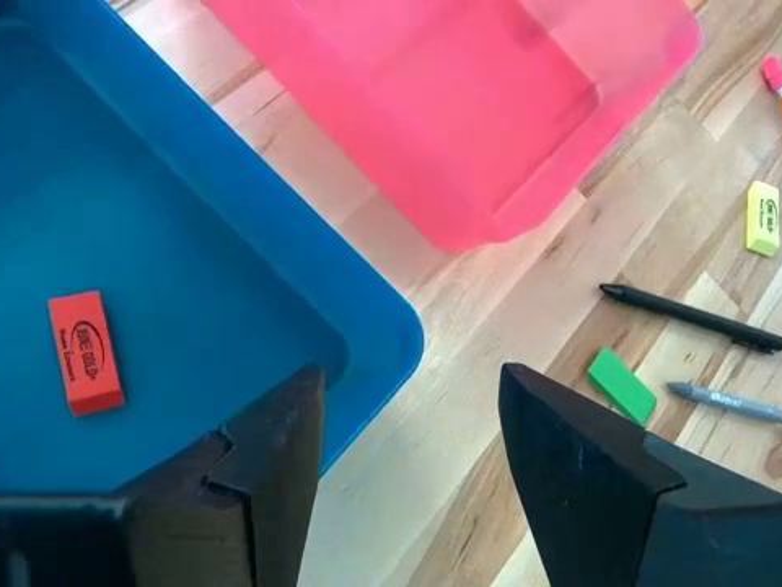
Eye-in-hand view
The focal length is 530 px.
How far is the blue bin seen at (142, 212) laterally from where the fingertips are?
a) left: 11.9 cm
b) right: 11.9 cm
a)
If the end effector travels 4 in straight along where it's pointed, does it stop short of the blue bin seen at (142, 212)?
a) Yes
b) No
a)
